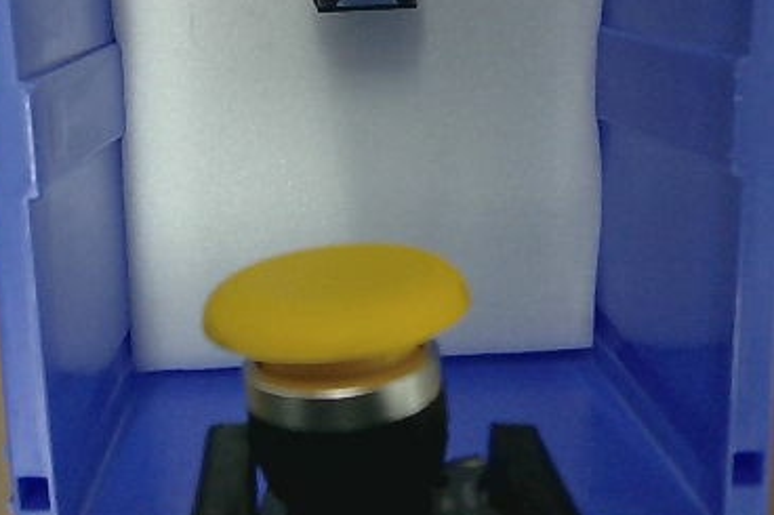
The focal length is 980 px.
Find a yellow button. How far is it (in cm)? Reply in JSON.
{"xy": [337, 312], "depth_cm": 13.7}
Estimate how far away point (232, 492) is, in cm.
13.6
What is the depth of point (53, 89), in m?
0.288
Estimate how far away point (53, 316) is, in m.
0.288
